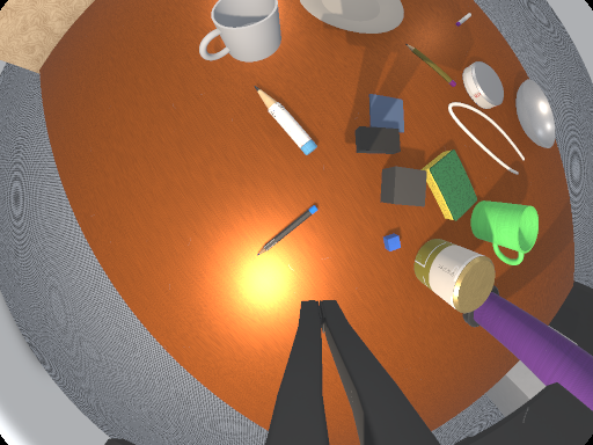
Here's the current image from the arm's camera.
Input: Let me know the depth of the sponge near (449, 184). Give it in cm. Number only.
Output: 26.3
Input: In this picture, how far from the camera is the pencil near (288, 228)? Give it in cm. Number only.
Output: 29.3
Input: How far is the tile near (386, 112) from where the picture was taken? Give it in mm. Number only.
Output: 274
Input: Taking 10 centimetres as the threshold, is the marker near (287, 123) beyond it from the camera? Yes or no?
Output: Yes
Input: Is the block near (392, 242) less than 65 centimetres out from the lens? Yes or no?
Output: Yes
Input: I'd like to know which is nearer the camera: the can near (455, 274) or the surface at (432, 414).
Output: can near (455, 274)
